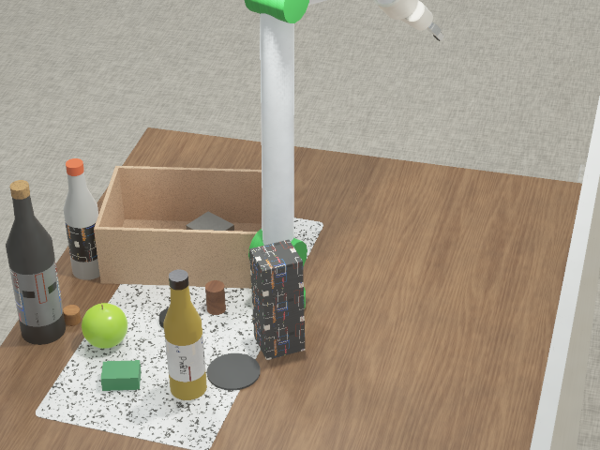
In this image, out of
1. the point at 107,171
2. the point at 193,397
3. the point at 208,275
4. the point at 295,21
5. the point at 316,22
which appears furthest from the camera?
the point at 316,22

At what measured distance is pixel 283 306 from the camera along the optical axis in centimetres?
229.4

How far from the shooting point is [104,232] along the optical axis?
245.9cm

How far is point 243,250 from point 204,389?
286 mm

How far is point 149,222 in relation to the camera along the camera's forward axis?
2.67 metres

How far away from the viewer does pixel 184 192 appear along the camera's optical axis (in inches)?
103.60

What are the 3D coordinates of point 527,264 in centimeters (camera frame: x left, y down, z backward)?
(-40.9, 7.2, -254.4)

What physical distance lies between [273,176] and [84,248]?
1.369 ft

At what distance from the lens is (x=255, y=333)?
237.9cm

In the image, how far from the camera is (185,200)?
2.64 m

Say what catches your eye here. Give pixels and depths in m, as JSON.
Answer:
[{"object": "block", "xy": [121, 375], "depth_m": 2.286}, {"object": "cylinder", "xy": [71, 315], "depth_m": 2.418}]

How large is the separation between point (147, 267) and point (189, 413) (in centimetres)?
34.8

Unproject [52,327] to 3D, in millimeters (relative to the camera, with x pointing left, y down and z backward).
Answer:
(418, 173, -2382)

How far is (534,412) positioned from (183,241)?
67.1 centimetres

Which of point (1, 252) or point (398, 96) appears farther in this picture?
point (398, 96)

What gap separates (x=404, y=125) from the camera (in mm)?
4322

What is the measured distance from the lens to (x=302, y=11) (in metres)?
2.14
